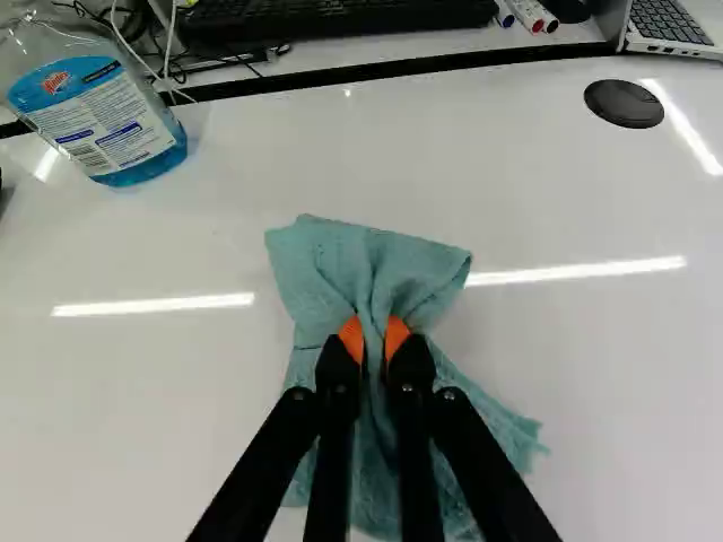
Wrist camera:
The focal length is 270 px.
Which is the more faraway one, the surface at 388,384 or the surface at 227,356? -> The surface at 227,356
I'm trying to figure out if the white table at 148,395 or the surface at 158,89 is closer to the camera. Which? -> The white table at 148,395
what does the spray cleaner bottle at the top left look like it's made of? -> It looks like clear plastic.
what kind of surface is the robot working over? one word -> Table
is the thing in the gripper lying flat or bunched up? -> It's bunched up where the gripper fingers pinch it.
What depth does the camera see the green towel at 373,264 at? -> 164 millimeters
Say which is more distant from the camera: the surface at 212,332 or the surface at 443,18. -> The surface at 443,18
